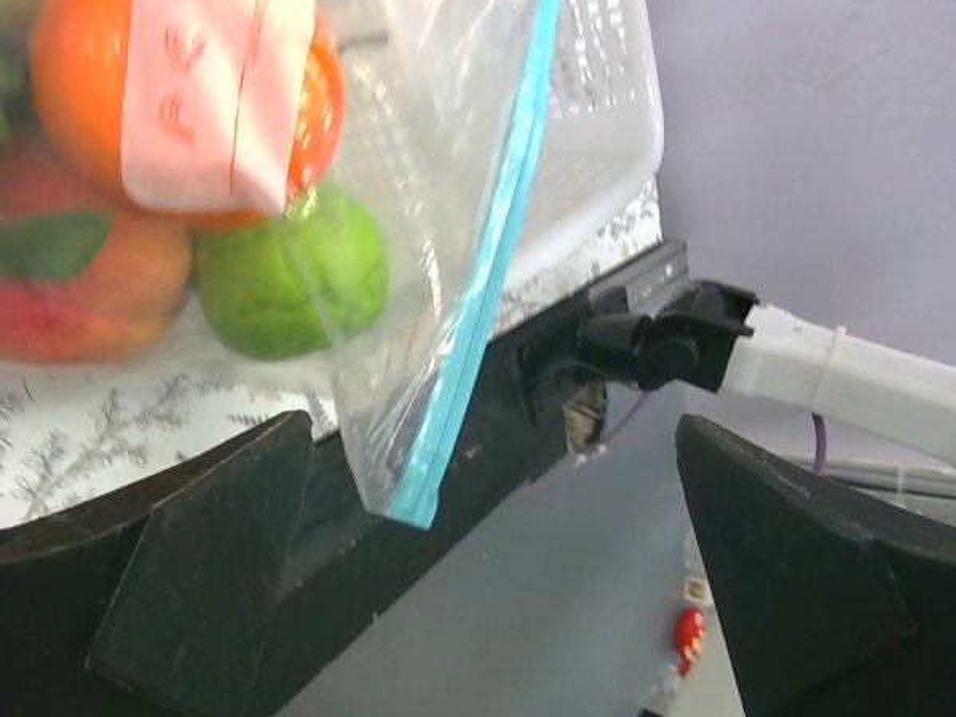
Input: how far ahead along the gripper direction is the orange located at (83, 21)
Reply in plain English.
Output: Around 5.9 centimetres forward.
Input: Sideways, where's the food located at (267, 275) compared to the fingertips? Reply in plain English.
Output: Maybe 6.7 centimetres left.
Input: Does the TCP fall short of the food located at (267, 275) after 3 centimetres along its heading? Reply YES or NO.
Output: YES
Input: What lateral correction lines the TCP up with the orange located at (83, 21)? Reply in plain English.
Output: 8.9 centimetres left or so.
